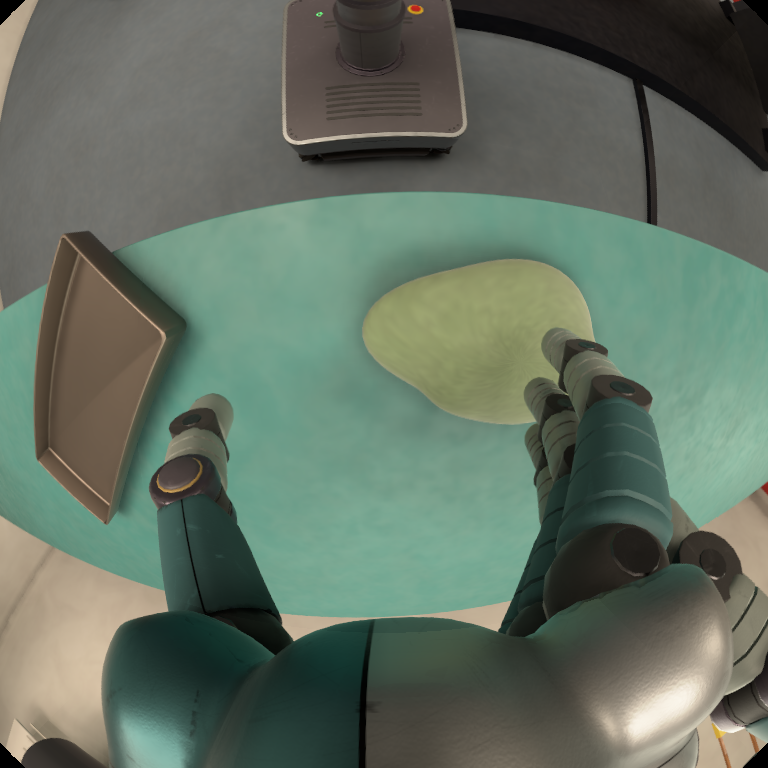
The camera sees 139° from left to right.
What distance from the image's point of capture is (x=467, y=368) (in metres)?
0.286

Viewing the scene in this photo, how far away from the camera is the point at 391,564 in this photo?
0.506 metres

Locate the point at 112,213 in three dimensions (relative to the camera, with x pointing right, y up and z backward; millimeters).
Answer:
(-1250, 785, -924)

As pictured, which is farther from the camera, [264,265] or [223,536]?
[264,265]

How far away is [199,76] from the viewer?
27.64 inches

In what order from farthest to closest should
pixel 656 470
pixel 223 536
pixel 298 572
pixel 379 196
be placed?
pixel 298 572 → pixel 379 196 → pixel 223 536 → pixel 656 470

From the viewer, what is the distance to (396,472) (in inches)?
16.09

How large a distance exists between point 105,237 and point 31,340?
3.743 feet

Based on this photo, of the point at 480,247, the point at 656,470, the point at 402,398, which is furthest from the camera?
the point at 402,398

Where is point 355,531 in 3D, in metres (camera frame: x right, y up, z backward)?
(-0.045, -0.233, -0.462)

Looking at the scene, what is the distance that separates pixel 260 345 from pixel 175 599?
0.966 ft

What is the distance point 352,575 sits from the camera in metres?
0.522

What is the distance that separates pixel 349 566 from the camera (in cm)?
50.8

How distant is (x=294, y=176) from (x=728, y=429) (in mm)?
1538

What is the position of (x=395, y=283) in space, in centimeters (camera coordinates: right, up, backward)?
(1.2, 10.0, -30.6)

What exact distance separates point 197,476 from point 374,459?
0.297 metres

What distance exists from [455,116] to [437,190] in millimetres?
340

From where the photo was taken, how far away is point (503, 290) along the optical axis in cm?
27.1

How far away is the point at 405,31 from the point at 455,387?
108.5cm

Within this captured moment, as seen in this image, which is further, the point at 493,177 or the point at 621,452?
the point at 493,177

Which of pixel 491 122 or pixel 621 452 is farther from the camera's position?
pixel 491 122

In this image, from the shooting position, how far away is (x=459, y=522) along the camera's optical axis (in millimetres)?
460

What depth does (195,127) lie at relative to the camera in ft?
2.683
